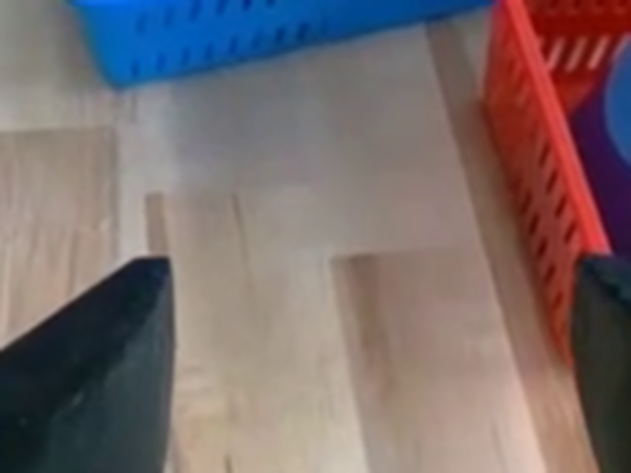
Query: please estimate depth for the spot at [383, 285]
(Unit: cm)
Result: around 27 cm
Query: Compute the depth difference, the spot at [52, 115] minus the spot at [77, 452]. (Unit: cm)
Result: around 20 cm
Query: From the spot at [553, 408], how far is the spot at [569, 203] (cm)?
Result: around 6 cm
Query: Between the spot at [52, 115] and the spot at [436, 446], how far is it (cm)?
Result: around 13 cm
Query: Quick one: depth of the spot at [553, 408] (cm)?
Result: around 26 cm
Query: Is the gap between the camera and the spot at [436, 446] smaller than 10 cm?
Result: no
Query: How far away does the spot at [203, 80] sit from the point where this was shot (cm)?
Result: around 29 cm
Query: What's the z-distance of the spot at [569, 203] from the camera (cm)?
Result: around 23 cm
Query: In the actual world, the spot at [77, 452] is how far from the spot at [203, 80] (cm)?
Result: around 23 cm
